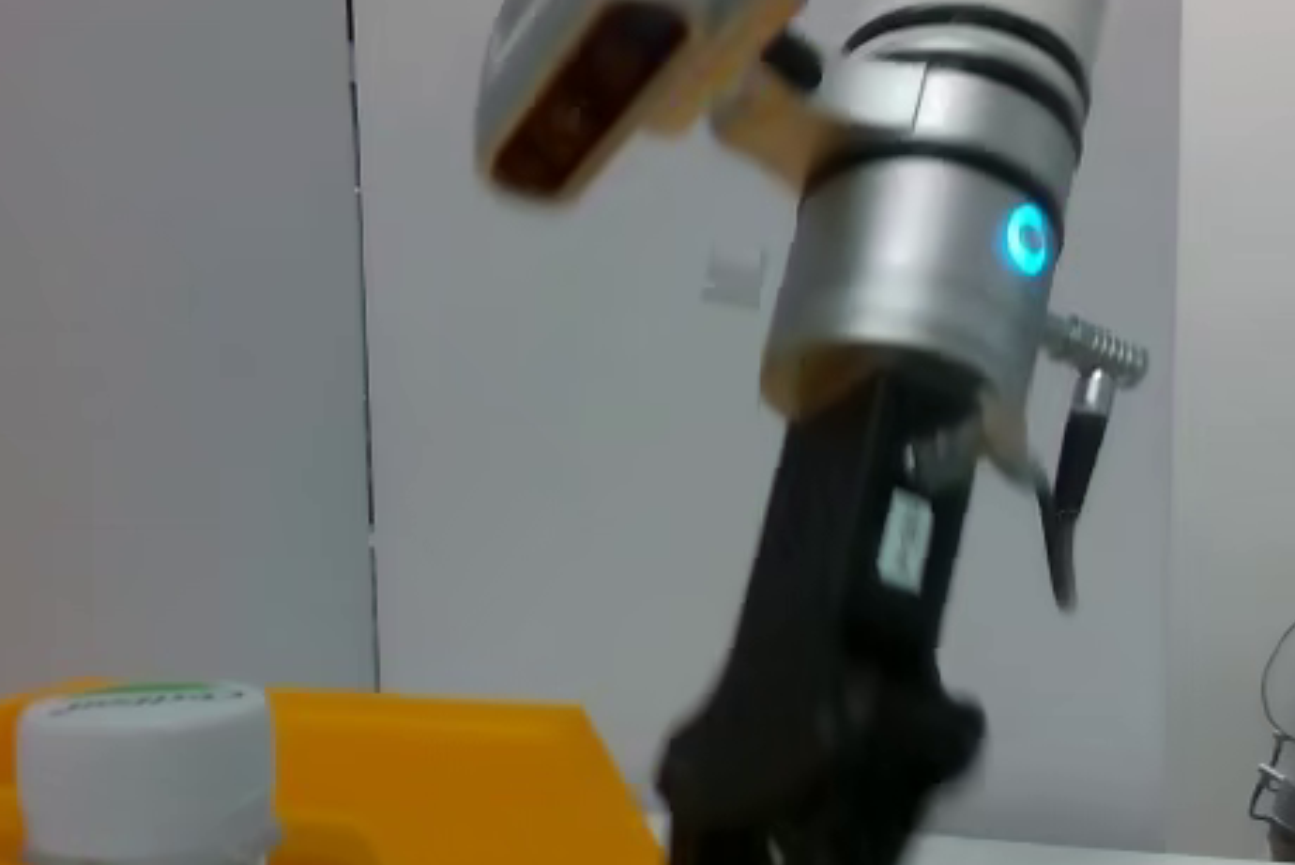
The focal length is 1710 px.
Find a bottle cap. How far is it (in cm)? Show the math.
Pixel: (159, 770)
Opposite edges: (18, 773), (274, 773)
Size in pixels = 274 - 18 = 256 px
Physical size ≈ 3.1 cm
Depth = focal length · physical size / size in pixels = 1710 · 3.1 / 256 = 20.7 cm
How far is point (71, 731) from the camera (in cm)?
21.0
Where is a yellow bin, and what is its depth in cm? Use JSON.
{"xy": [471, 849], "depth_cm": 52.1}
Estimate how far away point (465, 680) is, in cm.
91.9
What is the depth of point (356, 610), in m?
0.914
